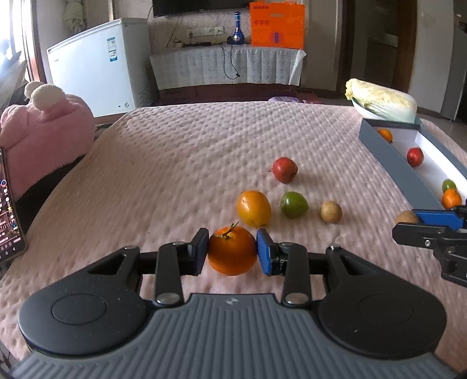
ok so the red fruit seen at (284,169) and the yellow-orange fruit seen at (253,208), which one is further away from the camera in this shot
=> I'd go with the red fruit.
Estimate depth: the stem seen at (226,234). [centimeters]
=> It's 14.7 centimeters away.
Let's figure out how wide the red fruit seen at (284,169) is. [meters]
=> About 0.032 meters, judging by the image.
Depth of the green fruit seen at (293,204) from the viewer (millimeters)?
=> About 216 millimeters.
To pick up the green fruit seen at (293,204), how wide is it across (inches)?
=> Just about 1.1 inches.
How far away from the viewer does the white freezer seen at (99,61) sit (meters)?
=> That's 1.260 meters.
